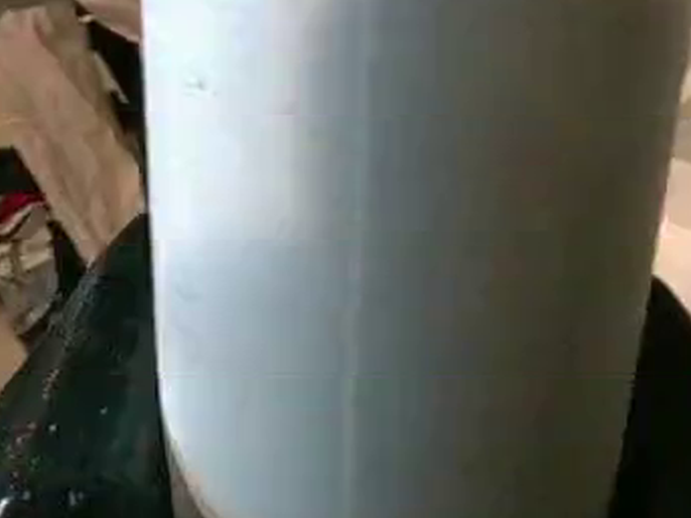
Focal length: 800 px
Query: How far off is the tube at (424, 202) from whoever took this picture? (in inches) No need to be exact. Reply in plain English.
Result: In this image, the depth of the tube at (424, 202) is roughly 2 inches.
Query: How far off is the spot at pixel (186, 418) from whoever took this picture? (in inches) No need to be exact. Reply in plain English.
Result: In this image, the depth of the spot at pixel (186, 418) is roughly 3 inches.
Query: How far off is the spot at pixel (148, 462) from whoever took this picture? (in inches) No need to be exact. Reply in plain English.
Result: In this image, the depth of the spot at pixel (148, 462) is roughly 3 inches.
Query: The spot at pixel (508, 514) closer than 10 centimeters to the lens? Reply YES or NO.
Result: YES
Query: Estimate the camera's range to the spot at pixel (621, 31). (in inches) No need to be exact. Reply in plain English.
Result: Looking through the camera, the spot at pixel (621, 31) is about 2 inches away.
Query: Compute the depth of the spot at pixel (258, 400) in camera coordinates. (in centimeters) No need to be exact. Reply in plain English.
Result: The spot at pixel (258, 400) lies at roughly 6 centimeters from the camera.
